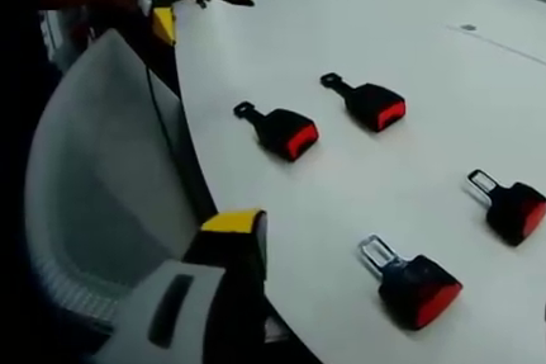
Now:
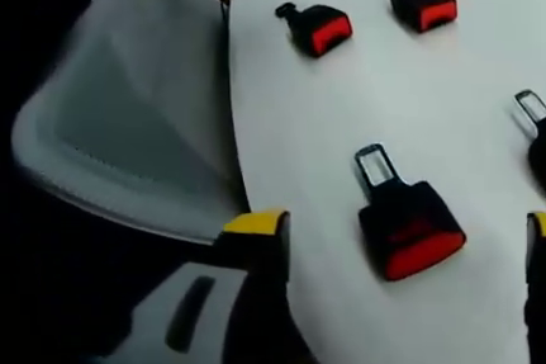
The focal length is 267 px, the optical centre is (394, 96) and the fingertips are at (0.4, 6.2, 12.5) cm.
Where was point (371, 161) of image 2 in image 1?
[372, 249]
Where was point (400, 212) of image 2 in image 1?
[410, 280]
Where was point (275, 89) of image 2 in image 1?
[259, 193]
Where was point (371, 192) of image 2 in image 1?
[381, 272]
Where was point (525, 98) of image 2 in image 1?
[475, 176]
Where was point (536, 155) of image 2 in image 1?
[493, 217]
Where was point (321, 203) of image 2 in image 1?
[338, 291]
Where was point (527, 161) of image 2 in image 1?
[487, 223]
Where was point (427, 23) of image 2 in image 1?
[383, 123]
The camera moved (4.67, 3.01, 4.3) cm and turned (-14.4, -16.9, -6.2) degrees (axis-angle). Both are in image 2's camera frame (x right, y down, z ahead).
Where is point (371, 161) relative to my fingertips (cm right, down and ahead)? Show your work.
Same point in image 1: (372, 249)
Lens distortion: too large to triangulate
Depth by eye: about 18.4 cm
Right of the camera = (x - centre x) * depth / focal length = (371 - 394) * 18.4 / 267 = -1.6 cm
Down from the camera = (y - centre y) * depth / focal length = (161 - 96) * 18.4 / 267 = 4.5 cm
Offset = (right, down, depth) - fingertips = (-1.6, 4.5, 18.4) - (0.4, 6.2, 12.5) = (-2.0, -1.7, 5.9) cm
If I closed now, would that point be between the fingertips? no
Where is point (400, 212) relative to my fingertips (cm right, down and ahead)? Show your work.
Same point in image 1: (410, 280)
Lens distortion: noticeable, but triangulation still works here
Without the rotation = (410, 280) rotated by (14.4, 16.9, 6.2) degrees = (470, 205)
Disparity in x = 470 - 400 = 70 px
Pixels from centre = 470 - 394 = 76 px
Depth = (focal length * move right - pixels from centre * move ahead) / disparity = (267 * 4.67 - 76 * 4.3) / 70 = (1246.89 - 326.8) / 70 = 920.09 / 70 = 13.1 cm
Right of the camera: about 0.3 cm
Down from the camera: about 6.1 cm
Offset = (right, down, depth) - fingertips = (0.3, 6.1, 13.1) - (0.4, 6.2, 12.5) = (-0.1, -0.1, 0.6) cm
If I closed now, would that point be between the fingertips? maybe
